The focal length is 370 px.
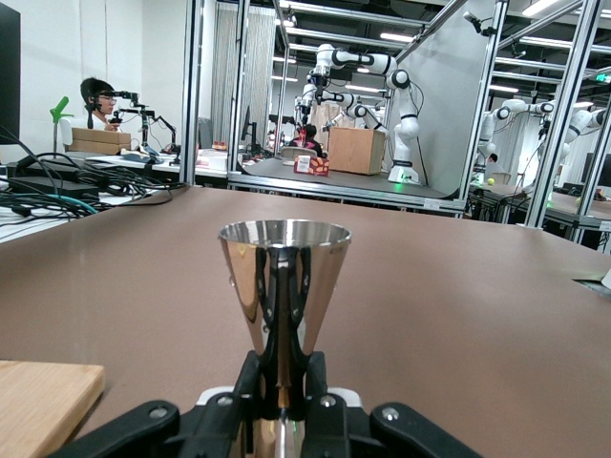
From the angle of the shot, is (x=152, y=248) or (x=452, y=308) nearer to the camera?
(x=452, y=308)

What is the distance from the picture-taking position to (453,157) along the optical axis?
2005 millimetres

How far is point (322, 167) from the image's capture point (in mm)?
2377

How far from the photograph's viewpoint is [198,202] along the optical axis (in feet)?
3.242

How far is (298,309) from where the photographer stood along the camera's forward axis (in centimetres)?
11.4

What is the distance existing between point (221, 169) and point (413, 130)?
1.233 meters

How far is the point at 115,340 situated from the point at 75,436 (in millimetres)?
110

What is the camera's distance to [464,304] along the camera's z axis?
0.502m

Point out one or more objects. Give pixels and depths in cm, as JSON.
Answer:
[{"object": "steel cone-shaped jigger", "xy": [284, 277], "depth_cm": 10.9}]

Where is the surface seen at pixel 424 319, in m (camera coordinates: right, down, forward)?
(0.138, 0.103, 0.441)

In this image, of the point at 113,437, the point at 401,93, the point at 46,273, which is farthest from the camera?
the point at 401,93

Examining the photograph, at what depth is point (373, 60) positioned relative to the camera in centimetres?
227.7

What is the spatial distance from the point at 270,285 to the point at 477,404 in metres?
0.266

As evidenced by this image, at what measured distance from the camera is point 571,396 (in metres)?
0.321

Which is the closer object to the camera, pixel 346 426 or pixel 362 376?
pixel 346 426

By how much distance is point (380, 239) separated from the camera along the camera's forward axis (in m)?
0.824

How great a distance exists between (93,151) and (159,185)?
1365 millimetres

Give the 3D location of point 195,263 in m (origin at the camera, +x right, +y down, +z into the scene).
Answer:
(-0.163, 0.044, 0.530)
